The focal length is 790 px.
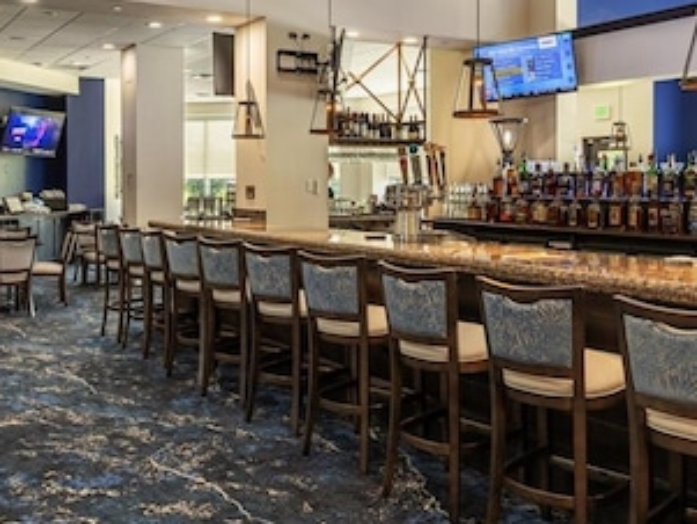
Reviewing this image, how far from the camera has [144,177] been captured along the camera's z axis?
9.49 m

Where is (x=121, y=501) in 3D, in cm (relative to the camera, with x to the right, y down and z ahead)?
(-100, 105, 358)

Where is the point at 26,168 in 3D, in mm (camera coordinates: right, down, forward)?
(-5664, -1664, 13671)

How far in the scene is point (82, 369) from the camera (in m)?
6.03

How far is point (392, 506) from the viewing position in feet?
11.6

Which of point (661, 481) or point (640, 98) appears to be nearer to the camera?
point (661, 481)

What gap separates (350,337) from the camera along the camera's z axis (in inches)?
152

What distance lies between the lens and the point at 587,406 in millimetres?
2762

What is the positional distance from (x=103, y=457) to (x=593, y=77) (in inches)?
232

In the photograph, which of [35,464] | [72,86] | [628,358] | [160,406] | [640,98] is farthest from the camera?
[72,86]

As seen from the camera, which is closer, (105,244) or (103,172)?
(105,244)

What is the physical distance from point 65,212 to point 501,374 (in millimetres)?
10968

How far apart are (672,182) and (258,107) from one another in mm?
3849

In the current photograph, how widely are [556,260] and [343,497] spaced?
4.76ft

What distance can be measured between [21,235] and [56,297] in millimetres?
1881

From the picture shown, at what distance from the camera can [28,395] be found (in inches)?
211

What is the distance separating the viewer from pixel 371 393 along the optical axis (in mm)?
4193

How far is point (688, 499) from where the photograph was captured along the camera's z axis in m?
3.10

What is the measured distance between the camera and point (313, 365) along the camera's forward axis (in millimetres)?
4135

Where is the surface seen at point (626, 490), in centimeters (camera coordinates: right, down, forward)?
(102, 83, 305)

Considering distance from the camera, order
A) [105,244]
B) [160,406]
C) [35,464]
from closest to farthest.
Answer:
[35,464], [160,406], [105,244]

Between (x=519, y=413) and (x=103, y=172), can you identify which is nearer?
(x=519, y=413)

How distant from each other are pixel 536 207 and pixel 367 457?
3425 mm
